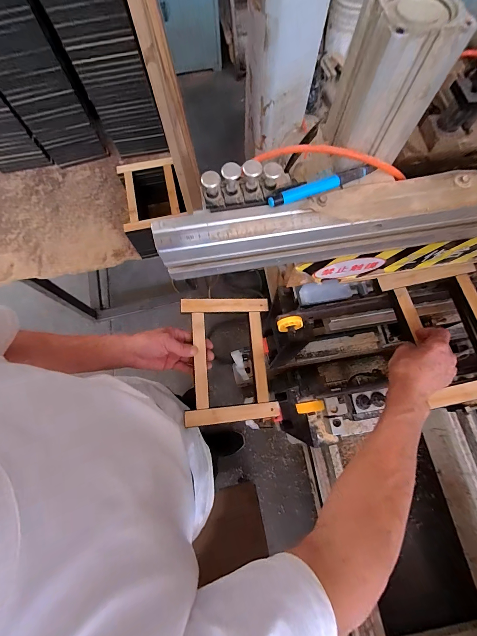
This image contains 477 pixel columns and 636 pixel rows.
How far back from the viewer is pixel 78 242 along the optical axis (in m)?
0.99

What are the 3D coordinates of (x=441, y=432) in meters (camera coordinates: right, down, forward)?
(0.895, 0.505, 1.217)

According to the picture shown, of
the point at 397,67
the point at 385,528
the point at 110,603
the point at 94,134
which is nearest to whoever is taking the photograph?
the point at 110,603

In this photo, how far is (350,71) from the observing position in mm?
253

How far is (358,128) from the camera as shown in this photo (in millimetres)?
263

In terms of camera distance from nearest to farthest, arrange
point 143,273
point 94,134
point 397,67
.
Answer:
1. point 397,67
2. point 94,134
3. point 143,273

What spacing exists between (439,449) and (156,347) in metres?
1.40

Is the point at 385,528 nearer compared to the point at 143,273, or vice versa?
the point at 385,528

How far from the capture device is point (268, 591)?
0.727 ft

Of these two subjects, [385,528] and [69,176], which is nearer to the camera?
[385,528]

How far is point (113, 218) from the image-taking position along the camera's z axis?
0.99 meters

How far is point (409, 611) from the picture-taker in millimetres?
1284

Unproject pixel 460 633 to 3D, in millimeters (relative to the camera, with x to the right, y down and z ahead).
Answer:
(945, 1341, 1173)

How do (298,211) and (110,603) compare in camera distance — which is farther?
(298,211)

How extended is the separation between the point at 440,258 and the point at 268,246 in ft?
1.00

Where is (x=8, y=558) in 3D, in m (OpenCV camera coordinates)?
(-0.117, 0.123, 0.141)

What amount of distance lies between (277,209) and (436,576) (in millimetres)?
1946

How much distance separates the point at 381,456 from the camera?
33.5 cm

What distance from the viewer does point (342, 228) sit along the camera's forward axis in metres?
0.31

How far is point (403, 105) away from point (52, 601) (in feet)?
1.40

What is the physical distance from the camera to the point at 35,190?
1.08 metres

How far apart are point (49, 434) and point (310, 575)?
0.25m

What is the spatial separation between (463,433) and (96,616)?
1.45m
